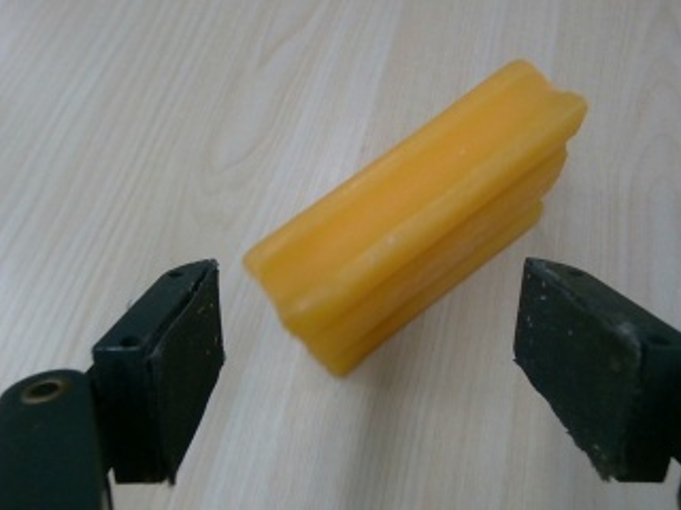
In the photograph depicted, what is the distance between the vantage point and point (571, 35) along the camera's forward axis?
232 millimetres

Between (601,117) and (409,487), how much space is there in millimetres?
178

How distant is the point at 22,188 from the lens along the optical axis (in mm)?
249

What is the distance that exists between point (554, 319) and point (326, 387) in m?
0.11

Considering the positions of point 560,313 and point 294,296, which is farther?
point 294,296

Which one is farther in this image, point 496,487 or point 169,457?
point 496,487

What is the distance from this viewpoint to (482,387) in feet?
0.56

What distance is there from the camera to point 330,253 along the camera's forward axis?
0.407ft

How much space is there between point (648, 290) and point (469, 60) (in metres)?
0.14

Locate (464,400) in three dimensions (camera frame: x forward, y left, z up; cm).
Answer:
(17.0, -4.6, -5.4)

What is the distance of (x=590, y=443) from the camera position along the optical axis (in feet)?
0.25

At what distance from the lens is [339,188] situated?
0.436ft

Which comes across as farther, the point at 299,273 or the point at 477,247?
the point at 477,247

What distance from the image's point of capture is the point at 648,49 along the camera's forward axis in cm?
22.1

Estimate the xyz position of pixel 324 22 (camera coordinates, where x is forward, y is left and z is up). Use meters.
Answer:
(0.263, 0.009, 0.133)

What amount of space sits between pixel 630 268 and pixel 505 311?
51 millimetres

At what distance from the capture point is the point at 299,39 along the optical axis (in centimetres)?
26.1
